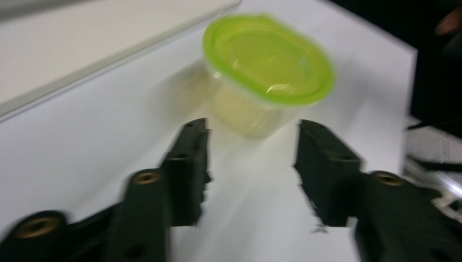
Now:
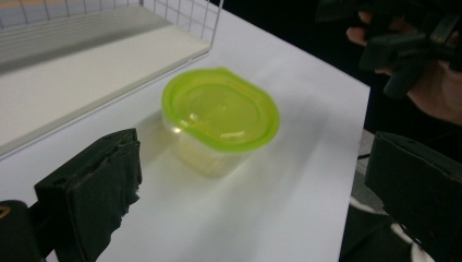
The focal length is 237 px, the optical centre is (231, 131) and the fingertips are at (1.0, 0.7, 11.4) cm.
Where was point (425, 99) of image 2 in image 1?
out of view
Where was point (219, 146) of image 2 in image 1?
[271, 98]
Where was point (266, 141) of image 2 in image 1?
[320, 96]
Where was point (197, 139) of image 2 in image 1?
[246, 88]
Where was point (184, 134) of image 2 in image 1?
[230, 83]
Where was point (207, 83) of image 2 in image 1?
[250, 30]
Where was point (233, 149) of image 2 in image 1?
[286, 101]
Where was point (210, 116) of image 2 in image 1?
[256, 66]
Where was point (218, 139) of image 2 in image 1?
[268, 90]
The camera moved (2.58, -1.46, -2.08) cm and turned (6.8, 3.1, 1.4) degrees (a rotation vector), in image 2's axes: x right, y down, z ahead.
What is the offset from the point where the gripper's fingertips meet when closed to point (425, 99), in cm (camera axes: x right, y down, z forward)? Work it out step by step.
In image 1: out of view, so can't triangulate
Depth by eye ≈ 26.9 cm
Right of the camera ≈ 22.3 cm
Down from the camera ≈ -3.6 cm
Offset = (right, down, depth) − fingertips = (22.3, -3.6, 26.9) − (1.0, 0.7, 11.4) = (21.3, -4.3, 15.5) cm
Is that point where the fingertips would close? no
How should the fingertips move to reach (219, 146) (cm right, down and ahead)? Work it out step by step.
In image 1: (271, 98)
Lens distortion: small
Corrected for the turn = (271, 98) rotated by (-6.8, -3.1, -1.4) degrees = (257, 126)
Shift in x = 257 − 219 = 38 px
Pixels from centre = 257 − 231 = 26 px
Depth = (focal length × move right − pixels from centre × move ahead) / shift = (237 × 2.58 − 26 × (-2.08)) / 38 = (611.46 − (-54.08)) / 38 = 665.54 / 38 = 17.5 cm
Right of the camera = (x − centre x) × depth / focal length = (219 − 231) × 17.5 / 237 = -0.9 cm
Down from the camera = (y − centre y) × depth / focal length = (146 − 131) × 17.5 / 237 = 1.1 cm
Offset = (right, down, depth) − fingertips = (-0.9, 1.1, 17.5) − (1.0, 0.7, 11.4) = (-1.9, 0.4, 6.1) cm
Is that point where the fingertips would close? no
